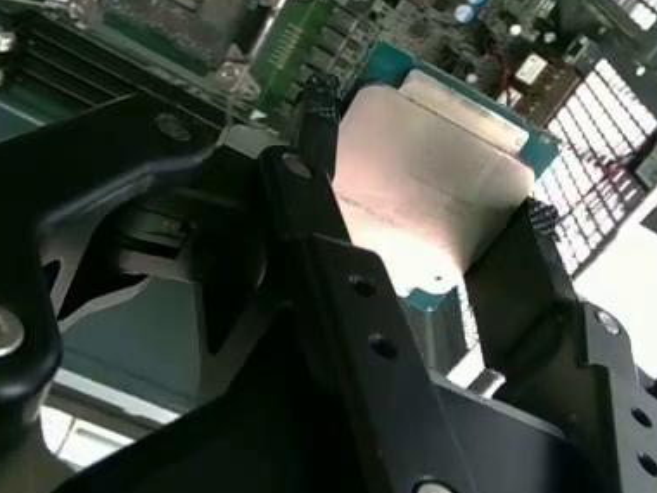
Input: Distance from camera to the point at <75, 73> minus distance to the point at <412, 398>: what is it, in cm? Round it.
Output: Estimated 26cm.
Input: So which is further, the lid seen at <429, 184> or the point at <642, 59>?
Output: The farther one is the point at <642, 59>.
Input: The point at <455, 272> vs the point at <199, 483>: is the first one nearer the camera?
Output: no
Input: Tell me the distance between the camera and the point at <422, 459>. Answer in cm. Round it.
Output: Close to 7cm.
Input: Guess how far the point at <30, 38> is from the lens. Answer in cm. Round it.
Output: Roughly 32cm.
